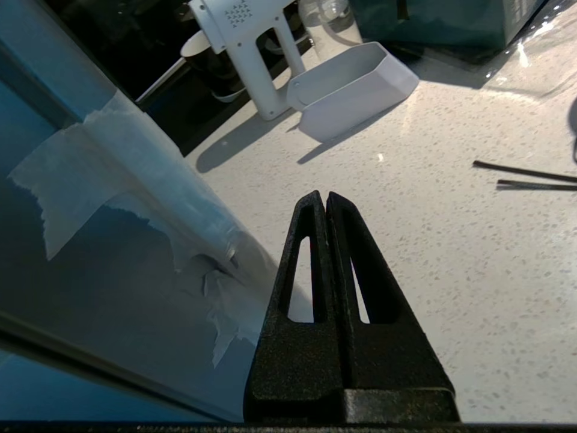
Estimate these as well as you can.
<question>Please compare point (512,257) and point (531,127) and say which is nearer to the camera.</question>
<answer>Pretty sure it's point (512,257).</answer>
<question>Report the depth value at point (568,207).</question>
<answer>About 0.335 m.</answer>
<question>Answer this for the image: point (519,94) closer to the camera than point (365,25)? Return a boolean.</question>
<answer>true</answer>
